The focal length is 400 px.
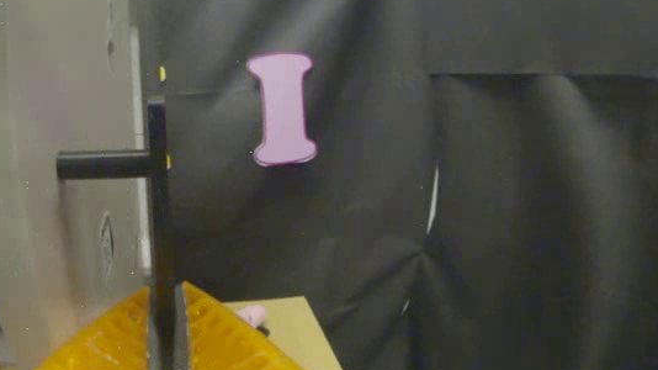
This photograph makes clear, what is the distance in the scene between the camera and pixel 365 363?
4.468ft

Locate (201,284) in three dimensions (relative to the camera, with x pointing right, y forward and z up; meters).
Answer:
(-0.346, 1.085, -0.337)

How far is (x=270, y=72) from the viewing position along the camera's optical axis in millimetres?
974

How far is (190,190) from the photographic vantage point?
0.99m

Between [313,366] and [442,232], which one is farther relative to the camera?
[442,232]

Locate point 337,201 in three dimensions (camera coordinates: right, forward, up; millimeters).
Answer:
(25, 1133, -53)

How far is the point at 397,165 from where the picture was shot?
3.773 feet

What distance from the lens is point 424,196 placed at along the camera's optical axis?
1.20m

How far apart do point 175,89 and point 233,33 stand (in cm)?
22.4

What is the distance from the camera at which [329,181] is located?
110.9 centimetres

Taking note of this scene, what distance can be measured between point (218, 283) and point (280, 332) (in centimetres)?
30.6

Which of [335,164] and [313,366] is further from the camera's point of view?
[335,164]

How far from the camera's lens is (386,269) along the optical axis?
48.84 inches

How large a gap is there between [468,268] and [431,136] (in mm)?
441

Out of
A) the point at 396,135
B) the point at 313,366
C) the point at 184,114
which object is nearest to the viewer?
the point at 313,366

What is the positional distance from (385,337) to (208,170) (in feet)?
3.05

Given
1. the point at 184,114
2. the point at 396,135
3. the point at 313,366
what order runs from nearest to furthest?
the point at 313,366
the point at 184,114
the point at 396,135

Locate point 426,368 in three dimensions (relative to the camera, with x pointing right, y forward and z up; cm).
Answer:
(39.9, 114.9, -67.4)

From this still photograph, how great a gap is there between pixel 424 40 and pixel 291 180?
1.990ft

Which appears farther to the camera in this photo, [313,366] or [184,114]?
[184,114]

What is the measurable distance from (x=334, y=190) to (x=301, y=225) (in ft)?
0.47

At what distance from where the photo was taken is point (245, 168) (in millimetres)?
1022

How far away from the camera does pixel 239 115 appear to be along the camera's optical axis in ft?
3.21
